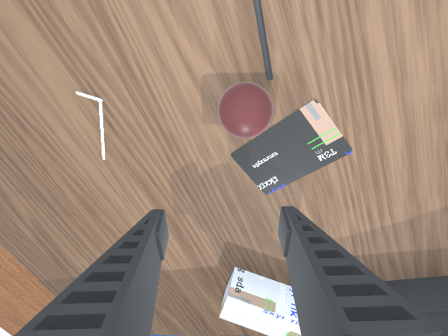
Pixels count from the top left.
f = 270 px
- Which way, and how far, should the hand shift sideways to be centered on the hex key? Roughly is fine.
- 111 millimeters to the left.
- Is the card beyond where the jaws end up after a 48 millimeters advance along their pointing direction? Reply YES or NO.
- YES.
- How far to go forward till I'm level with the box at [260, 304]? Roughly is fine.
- Approx. 74 millimeters.
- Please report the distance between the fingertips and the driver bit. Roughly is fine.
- Approx. 127 millimeters.
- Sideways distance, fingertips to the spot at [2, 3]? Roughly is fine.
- 174 millimeters to the left.
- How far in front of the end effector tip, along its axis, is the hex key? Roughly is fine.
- Approx. 145 millimeters.
